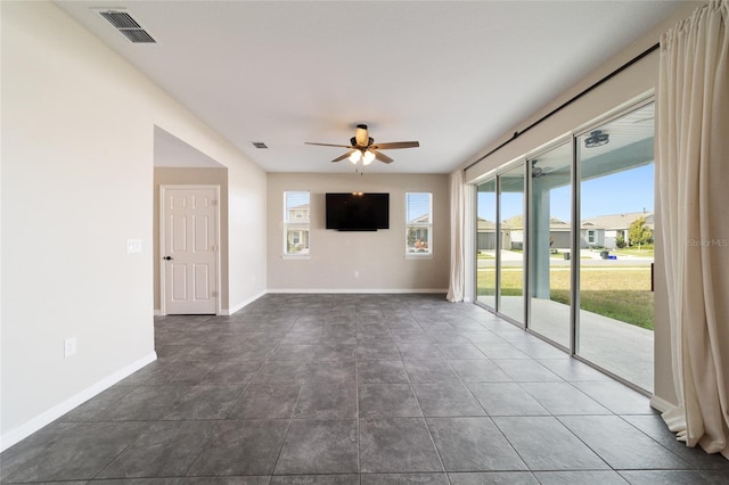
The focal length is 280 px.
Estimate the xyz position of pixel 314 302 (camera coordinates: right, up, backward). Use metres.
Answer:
(-0.99, -1.20, -5.54)

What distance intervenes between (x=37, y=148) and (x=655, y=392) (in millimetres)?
4620

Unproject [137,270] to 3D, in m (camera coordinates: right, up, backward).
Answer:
(-2.17, -0.27, -2.64)

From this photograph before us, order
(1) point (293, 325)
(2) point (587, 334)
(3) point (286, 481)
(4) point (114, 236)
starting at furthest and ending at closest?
(1) point (293, 325) → (2) point (587, 334) → (4) point (114, 236) → (3) point (286, 481)

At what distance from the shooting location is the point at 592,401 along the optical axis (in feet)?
7.02

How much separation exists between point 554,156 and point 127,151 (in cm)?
452

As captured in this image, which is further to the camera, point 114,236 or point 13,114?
point 114,236

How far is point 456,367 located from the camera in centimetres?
272

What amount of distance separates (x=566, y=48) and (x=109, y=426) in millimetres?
4369

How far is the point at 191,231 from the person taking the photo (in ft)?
15.0

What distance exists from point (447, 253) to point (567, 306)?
131 inches

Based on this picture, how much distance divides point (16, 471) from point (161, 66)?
118 inches

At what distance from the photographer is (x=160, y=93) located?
9.43ft

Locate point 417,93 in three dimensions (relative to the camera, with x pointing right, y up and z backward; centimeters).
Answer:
(56, 156, -290)

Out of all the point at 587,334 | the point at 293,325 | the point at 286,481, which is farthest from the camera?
the point at 293,325

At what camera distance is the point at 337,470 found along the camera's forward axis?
4.88 ft

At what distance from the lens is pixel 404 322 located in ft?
13.7

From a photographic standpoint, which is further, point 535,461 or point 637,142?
point 637,142

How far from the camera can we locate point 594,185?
276 cm

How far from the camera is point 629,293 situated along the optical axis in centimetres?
277

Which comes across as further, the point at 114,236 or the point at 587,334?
the point at 587,334

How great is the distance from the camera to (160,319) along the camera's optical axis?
4355 mm

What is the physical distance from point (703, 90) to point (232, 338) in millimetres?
4652
